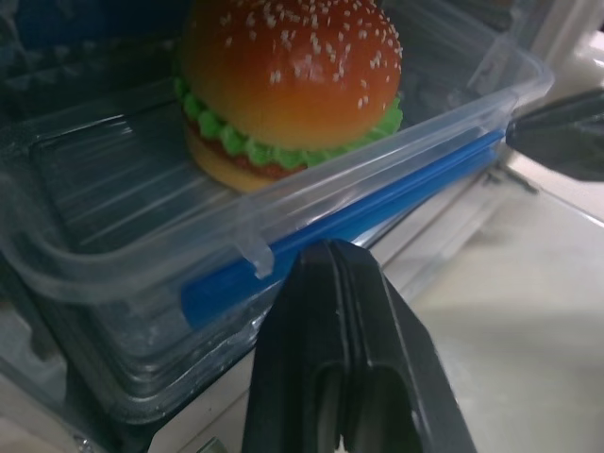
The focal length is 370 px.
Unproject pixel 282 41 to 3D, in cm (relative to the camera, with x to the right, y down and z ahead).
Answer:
(-0.8, -7.3, 14.6)

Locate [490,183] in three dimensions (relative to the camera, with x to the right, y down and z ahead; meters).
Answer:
(0.125, -0.030, 0.246)

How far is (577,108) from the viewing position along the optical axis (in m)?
0.179

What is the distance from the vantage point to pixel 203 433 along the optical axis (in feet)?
0.424

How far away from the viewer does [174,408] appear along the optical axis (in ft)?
0.436

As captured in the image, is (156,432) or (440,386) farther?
(156,432)

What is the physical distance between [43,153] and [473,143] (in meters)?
0.216

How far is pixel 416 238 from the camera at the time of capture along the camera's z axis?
20.8 cm

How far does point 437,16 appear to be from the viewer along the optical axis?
21.6 centimetres

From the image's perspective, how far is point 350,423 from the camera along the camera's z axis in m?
0.062

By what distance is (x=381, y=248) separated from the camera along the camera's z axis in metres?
0.200

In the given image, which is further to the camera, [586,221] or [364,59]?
[586,221]

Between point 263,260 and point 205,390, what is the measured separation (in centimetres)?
6.9

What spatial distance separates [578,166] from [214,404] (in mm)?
210

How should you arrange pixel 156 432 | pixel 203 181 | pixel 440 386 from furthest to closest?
pixel 203 181, pixel 156 432, pixel 440 386

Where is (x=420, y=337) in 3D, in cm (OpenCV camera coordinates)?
(2.1, 1.9, 6.5)

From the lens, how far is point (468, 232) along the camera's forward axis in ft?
0.711

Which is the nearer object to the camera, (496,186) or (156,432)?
(156,432)

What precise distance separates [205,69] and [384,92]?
0.260 ft

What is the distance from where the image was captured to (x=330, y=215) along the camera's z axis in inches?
4.91

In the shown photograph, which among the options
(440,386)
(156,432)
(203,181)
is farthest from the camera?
(203,181)

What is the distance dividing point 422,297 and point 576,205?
139 millimetres

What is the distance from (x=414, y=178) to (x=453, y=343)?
3.14 inches
